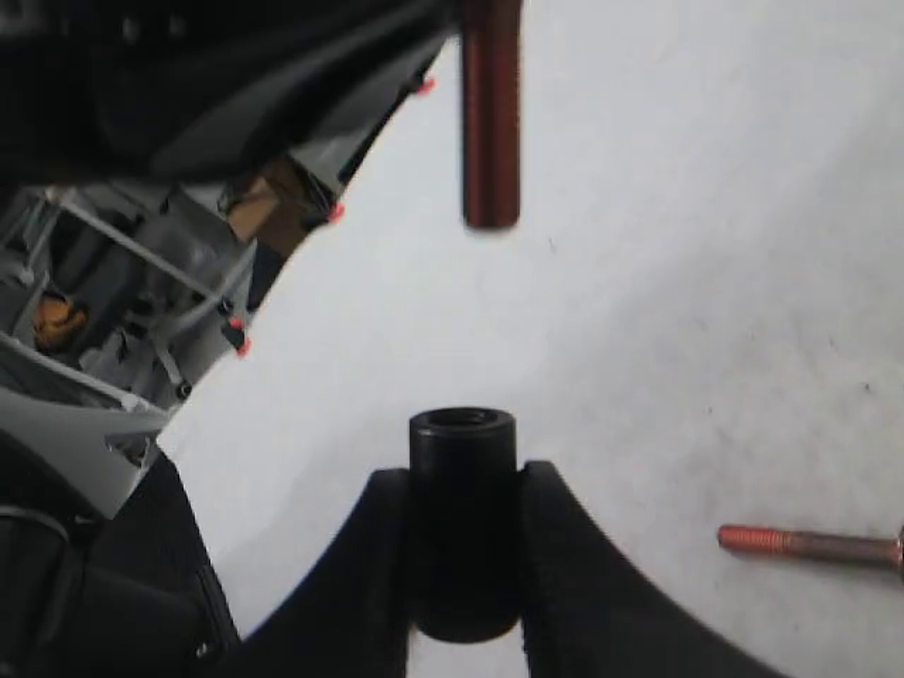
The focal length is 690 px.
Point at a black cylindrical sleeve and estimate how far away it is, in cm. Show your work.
Position in the image: (465, 524)
Edges: (462, 407), (464, 641)
Span in the image = √((464 − 462)² + (641 − 407)²) = 234 px
True span ≈ 3.7 cm
Distance from the camera = focal length × true span ÷ span in the image = 690 × 3.7 ÷ 234 = 10.9 cm
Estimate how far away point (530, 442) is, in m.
0.346
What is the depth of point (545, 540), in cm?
9.0
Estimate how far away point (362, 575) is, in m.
0.083
